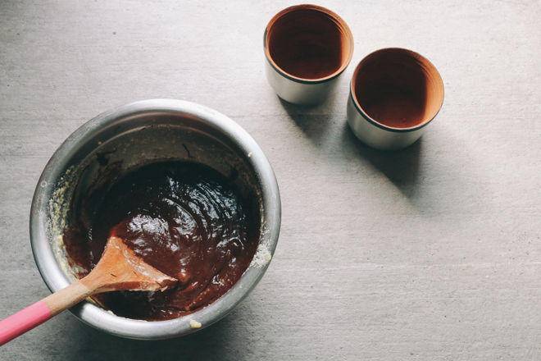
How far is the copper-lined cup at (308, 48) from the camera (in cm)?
76.1
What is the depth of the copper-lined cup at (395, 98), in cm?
75.8
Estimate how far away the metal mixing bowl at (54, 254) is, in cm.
66.3
